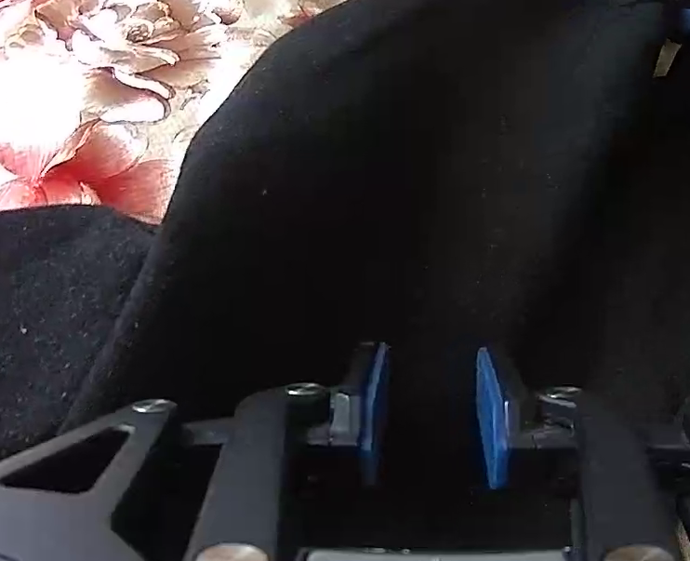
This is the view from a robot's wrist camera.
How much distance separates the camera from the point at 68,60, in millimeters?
About 268mm

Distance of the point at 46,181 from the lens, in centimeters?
About 22.6cm

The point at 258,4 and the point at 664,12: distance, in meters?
About 0.187m

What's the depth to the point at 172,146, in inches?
About 9.6in

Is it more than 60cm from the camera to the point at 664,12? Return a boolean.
False

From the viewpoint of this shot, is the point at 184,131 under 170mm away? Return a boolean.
False

